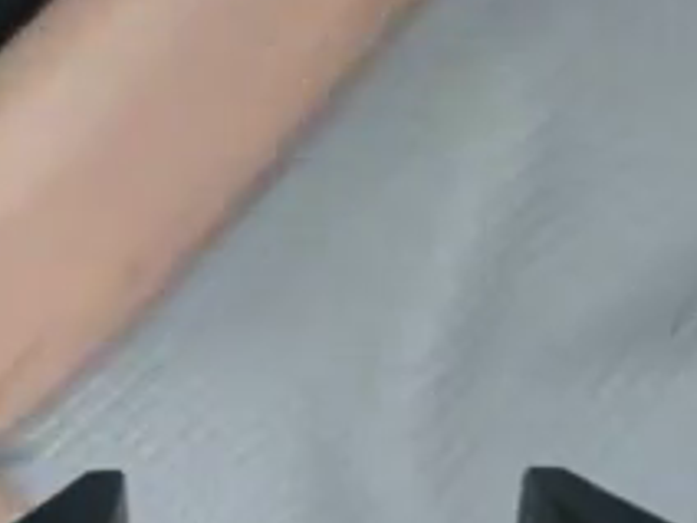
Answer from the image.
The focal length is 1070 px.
Find which of the spot at pixel (31, 422) and the spot at pixel (103, 60) lies farther from the camera.

The spot at pixel (103, 60)

How far back from the lens is the spot at pixel (31, 458)? Round it.

32 cm

Is the spot at pixel (353, 166) or the spot at pixel (692, 360) the nearer one?

The spot at pixel (692, 360)

At what distance from the camera does the spot at pixel (557, 123) appear? Round it.

34 cm

